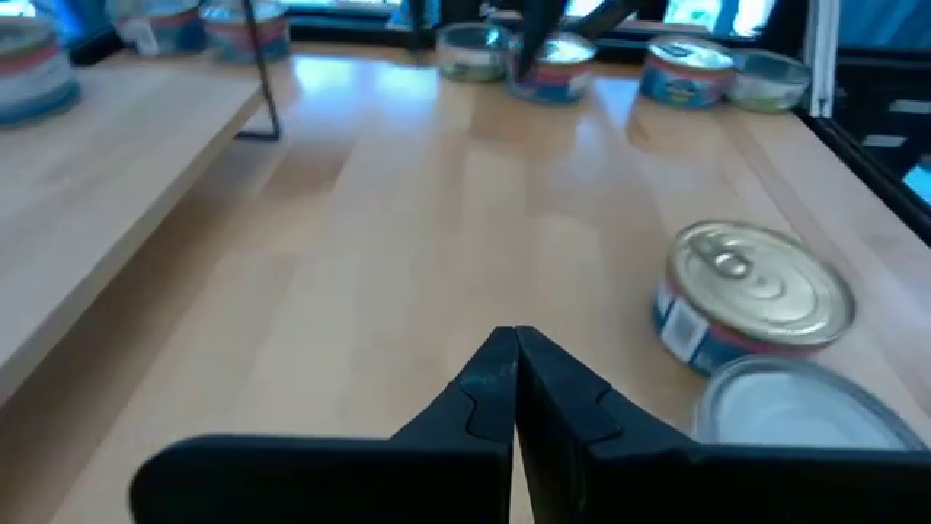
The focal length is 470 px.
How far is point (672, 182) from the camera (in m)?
0.362
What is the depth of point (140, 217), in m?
0.234
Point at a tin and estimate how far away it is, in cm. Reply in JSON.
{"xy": [754, 299], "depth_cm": 22.3}
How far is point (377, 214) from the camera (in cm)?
31.5
